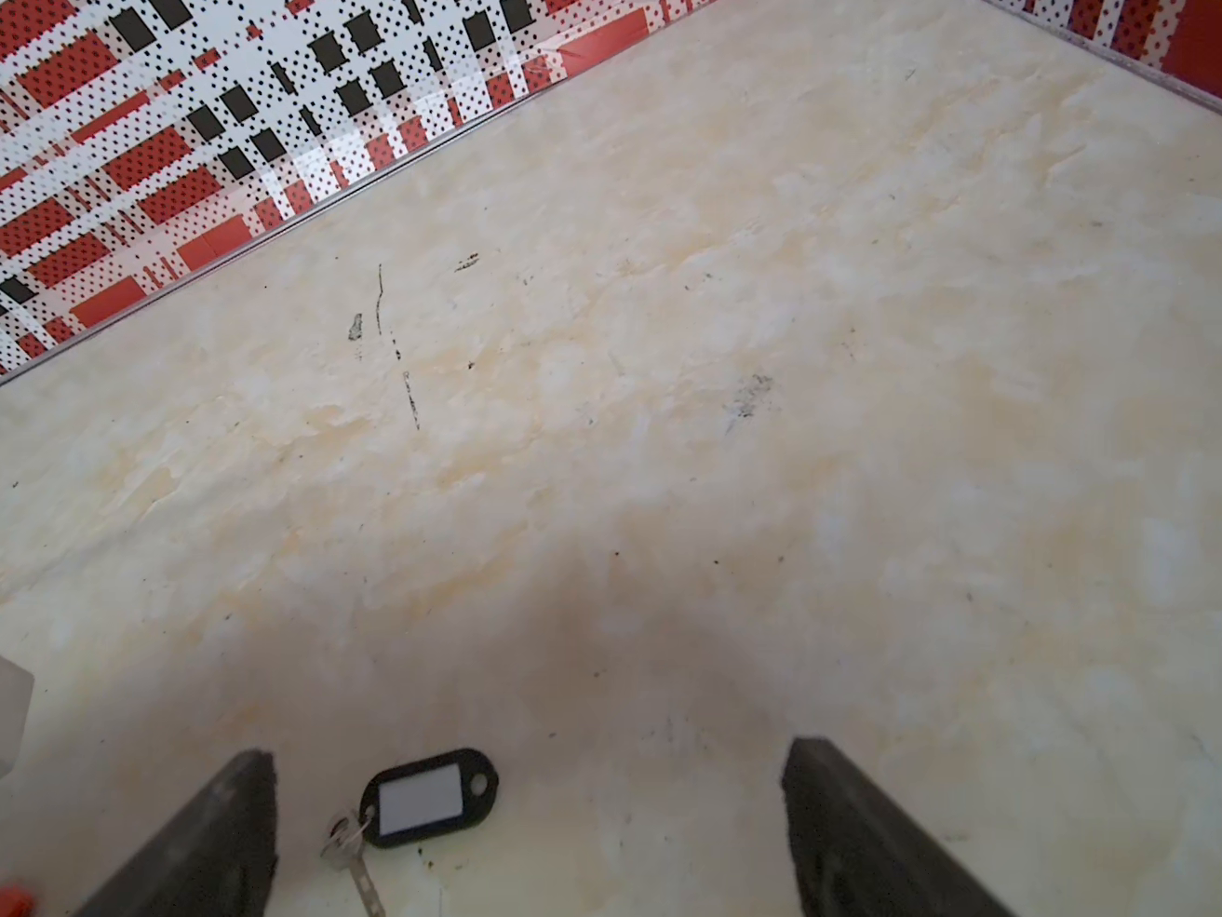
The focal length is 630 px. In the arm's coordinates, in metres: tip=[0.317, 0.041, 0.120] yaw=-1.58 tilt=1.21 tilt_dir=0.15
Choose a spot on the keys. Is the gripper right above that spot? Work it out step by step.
Keys: pixel (428, 797)
Spot straight below the gripper: (674, 894)
Gap right in the picture ≈ -0.075 m
Gap up in the picture ≈ 0.028 m
Picture right, in the arm's axes = (cos(yaw), sin(yaw)) = (cos(-1.58), sin(-1.58)) = (-0.009, -1.000)
Picture up, in the arm's axes = (-sin(yaw), cos(yaw)) = (1.000, -0.009)
Move = gap right × picture right + gap up × picture up = -0.075 × (-0.009, -1.000) + 0.028 × (1.000, -0.009) = (0.029, 0.075) m
Target = tip + move = (0.317, 0.041) + (0.029, 0.075) = (0.346, 0.116) m
Distance to move = √(0.029² + 0.075²) = 0.080 m
Lined up (within 0.02 m)? 0.080 ≥ 0.02, so no
